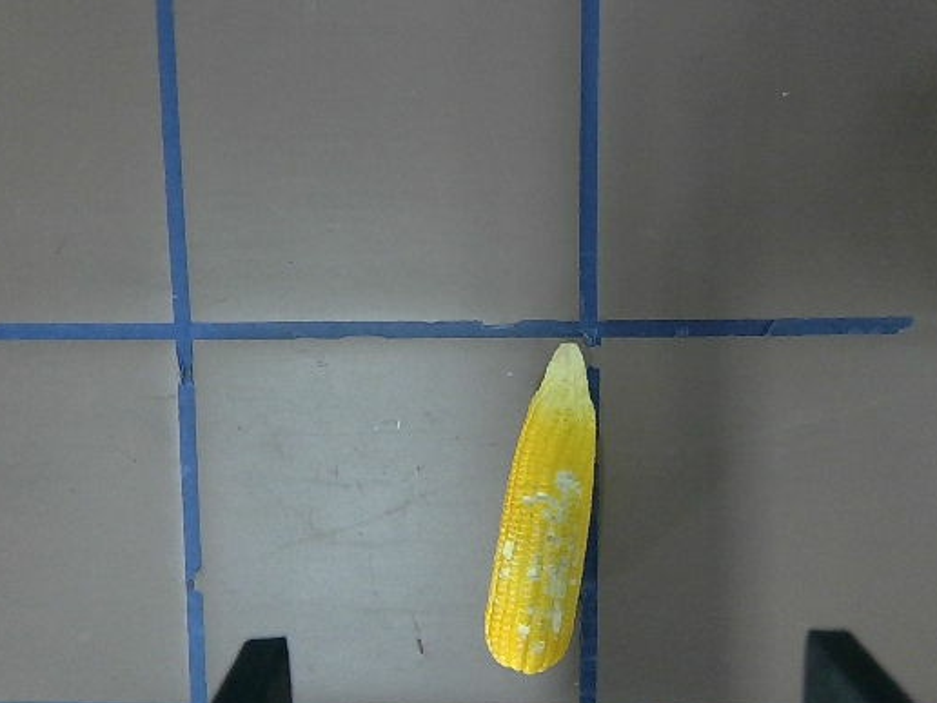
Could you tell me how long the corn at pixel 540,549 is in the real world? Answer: 0.184 meters
